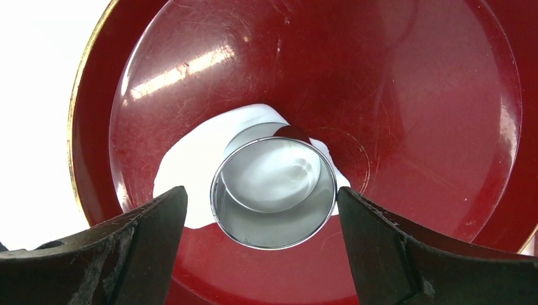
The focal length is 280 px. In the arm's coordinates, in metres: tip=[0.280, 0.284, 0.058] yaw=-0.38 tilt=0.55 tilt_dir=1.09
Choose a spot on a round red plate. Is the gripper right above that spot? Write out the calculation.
Round red plate: pixel (406, 95)
Going straight down, the gripper lands at: (259, 171)
Offset right in the image ≈ 0.095 m
Offset up in the image ≈ 0.049 m
Image right, in the arm's axes = (cos(yaw), sin(yaw)) = (cos(-0.38), sin(-0.38)) = (0.929, -0.371)
Image up, in the arm's axes = (-sin(yaw), cos(yaw)) = (0.371, 0.929)
Move = offset right · image right + offset up · image up = 0.095 · (0.929, -0.371) + 0.049 · (0.371, 0.929) = (0.106, 0.010) m
Goal = tip + move = (0.280, 0.284) + (0.106, 0.010) = (0.386, 0.294) m
Length of the move = √(0.106² + 0.010²) = 0.106 m
Lined up (within 0.02 m)? 0.106 ≥ 0.02, so no
